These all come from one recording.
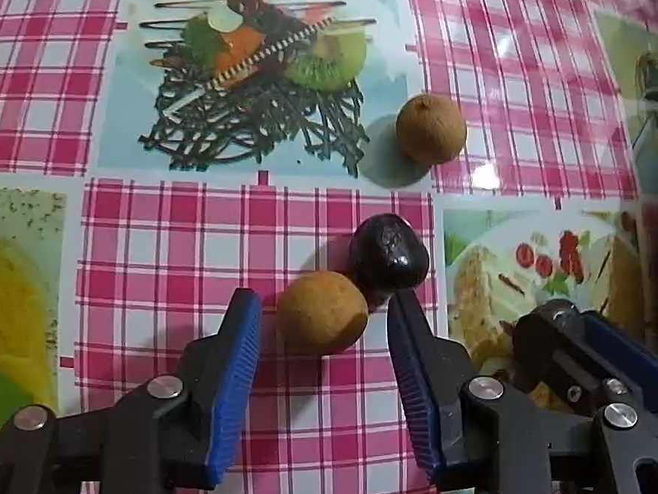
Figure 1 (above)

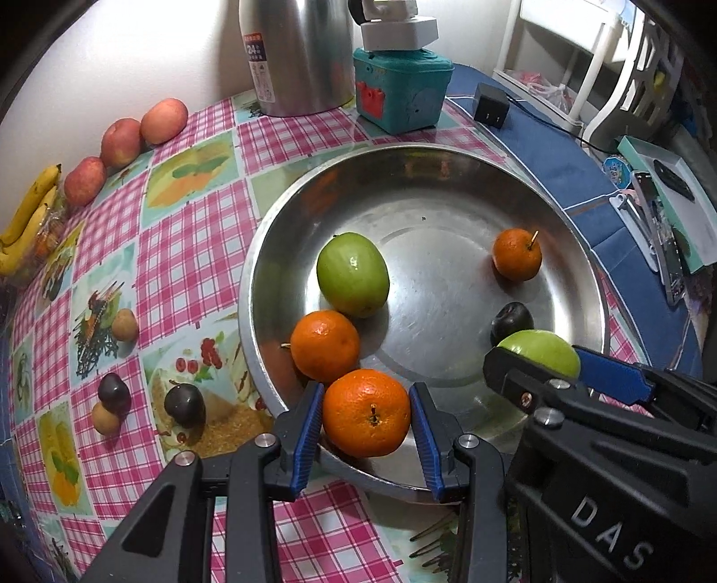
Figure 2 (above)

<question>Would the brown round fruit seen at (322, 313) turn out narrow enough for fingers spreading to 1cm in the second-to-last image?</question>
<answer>No</answer>
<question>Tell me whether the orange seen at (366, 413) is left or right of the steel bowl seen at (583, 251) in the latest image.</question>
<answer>left</answer>
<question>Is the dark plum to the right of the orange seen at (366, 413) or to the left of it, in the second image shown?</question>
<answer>right</answer>
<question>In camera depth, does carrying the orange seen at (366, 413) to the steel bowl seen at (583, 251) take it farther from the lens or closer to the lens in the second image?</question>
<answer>farther</answer>
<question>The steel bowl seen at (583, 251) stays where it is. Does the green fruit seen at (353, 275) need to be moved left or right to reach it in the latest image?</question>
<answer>right</answer>
